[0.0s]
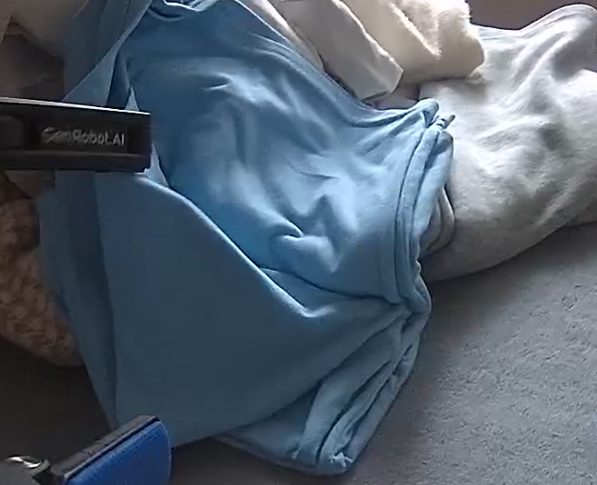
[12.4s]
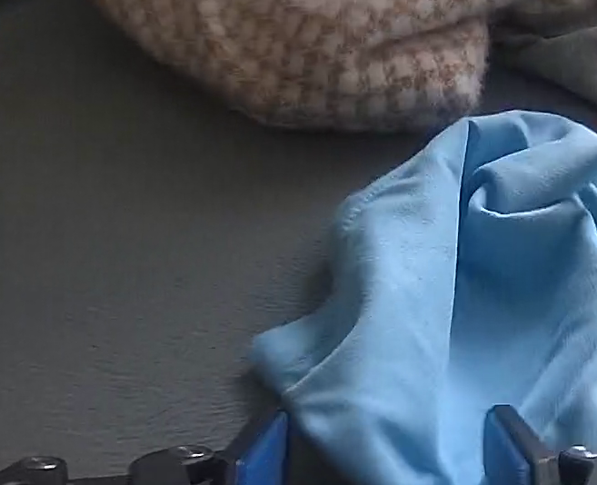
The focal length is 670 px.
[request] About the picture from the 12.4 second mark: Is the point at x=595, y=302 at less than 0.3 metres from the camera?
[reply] yes
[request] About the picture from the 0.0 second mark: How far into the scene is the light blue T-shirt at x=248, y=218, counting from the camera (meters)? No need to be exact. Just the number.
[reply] 0.32
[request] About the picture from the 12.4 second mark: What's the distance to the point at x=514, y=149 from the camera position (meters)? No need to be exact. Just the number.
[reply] 0.20
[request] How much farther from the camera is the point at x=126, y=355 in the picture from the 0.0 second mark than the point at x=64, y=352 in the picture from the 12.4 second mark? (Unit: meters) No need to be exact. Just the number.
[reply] 0.08
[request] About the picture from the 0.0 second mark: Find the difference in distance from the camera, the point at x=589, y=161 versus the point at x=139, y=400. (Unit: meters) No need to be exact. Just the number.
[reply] 0.10
